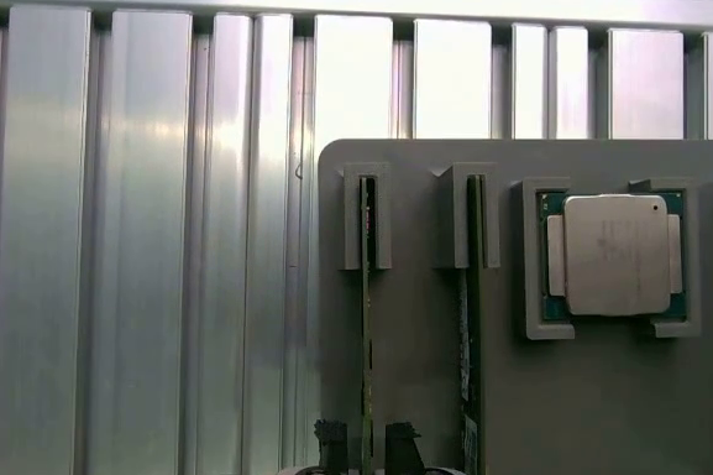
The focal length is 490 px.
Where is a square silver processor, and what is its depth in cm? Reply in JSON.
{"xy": [617, 240], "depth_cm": 17.1}
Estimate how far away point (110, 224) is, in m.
0.187
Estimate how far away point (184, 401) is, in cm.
18.7
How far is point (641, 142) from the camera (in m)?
0.188
